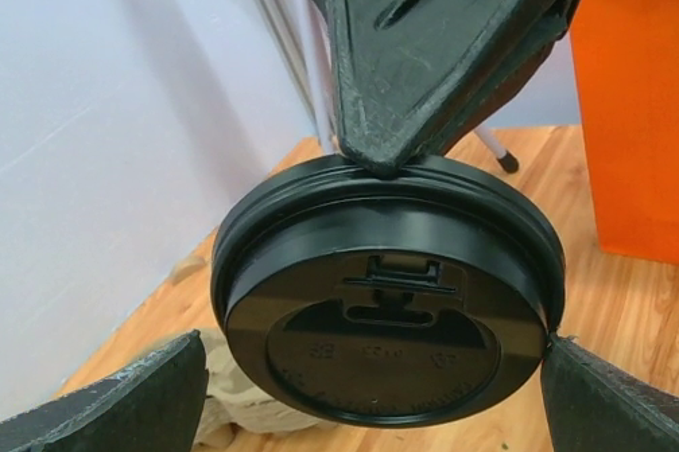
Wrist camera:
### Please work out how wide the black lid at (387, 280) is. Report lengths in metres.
0.082 m

